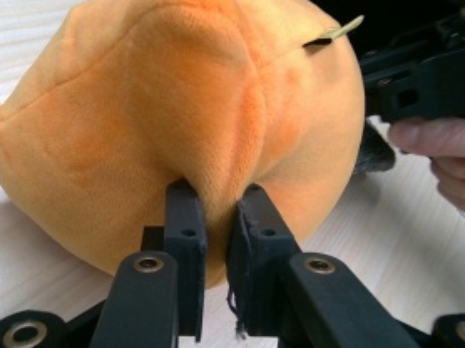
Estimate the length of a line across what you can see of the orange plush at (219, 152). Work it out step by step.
Physical size ≈ 10.5 cm
Endpoints: (68, 15), (309, 233)
Size in pixels = √((309 - 68)² + (233 - 15)²) = 325 px
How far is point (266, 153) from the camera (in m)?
0.099
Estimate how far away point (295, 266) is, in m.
0.070
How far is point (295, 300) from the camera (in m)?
0.067
